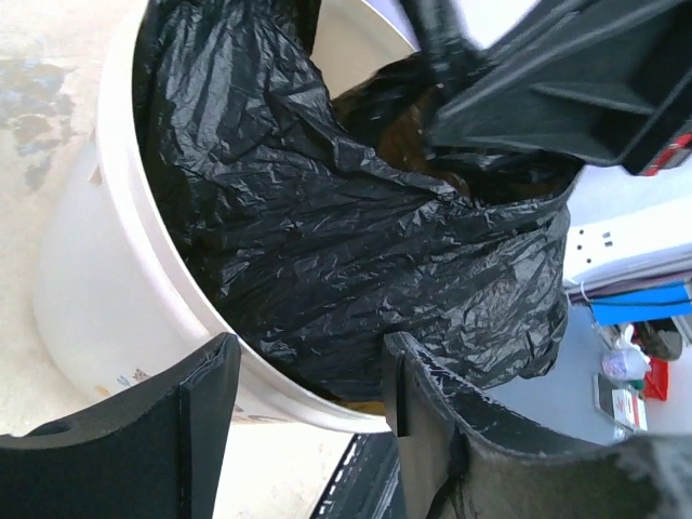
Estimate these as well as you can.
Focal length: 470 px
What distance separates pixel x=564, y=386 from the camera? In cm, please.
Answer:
79.8 cm.
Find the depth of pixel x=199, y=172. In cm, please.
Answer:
15.6 cm.
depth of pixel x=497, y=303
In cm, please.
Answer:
16.2 cm.
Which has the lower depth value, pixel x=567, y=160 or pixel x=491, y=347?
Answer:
Pixel x=491, y=347.
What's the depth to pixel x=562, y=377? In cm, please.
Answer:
80.2 cm.
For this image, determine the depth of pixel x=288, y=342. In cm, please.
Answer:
15.5 cm.
